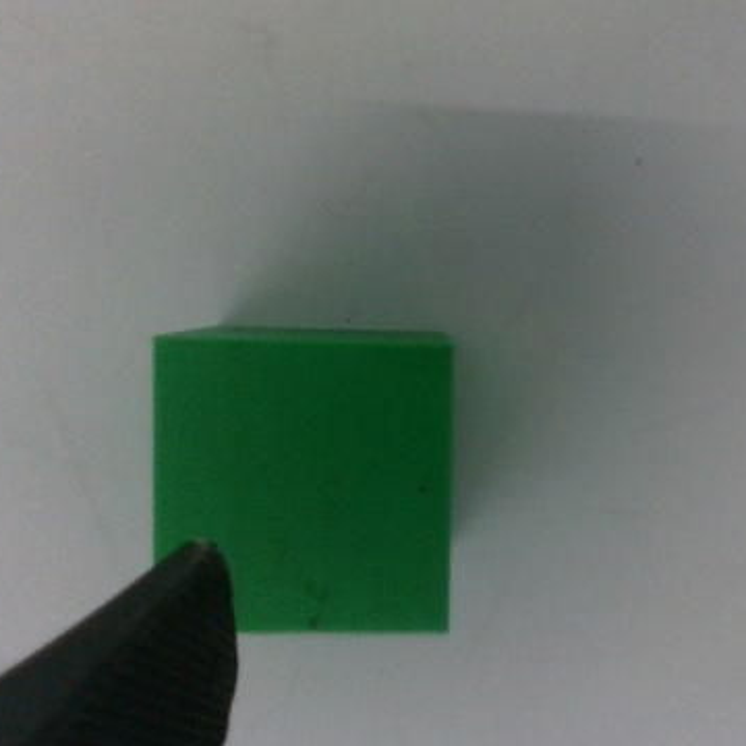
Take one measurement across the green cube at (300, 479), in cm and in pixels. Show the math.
Actual size ≈ 4.8 cm
Endpoints: (156, 479), (450, 479)
Apparent size = 450 - 156 = 294 px
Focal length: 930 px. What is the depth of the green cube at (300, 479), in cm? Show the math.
Distance = focal length × actual size / apparent size = 930 × 4.8 / 294 = 15.2 cm
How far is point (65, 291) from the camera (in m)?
0.199
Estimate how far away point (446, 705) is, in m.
0.211
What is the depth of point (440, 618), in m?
0.159
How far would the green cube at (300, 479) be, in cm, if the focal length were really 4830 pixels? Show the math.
Distance = focal length × actual size / apparent size = 4830 × 4.8 / 294 = 78.9 cm
